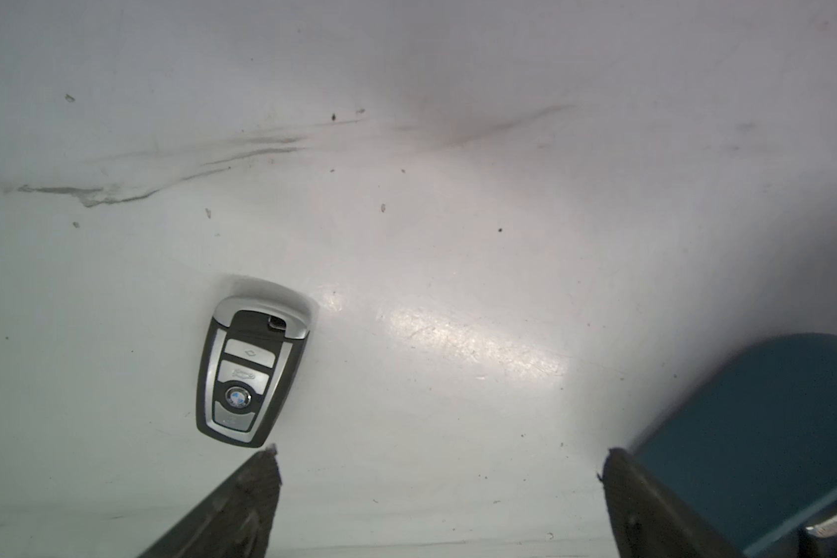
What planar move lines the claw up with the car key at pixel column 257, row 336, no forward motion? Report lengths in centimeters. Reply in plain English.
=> Just 7.4 centimeters to the left and 0.0 centimeters up.
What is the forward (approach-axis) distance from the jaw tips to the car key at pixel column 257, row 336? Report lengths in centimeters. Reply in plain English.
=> Approximately 5.5 centimeters.
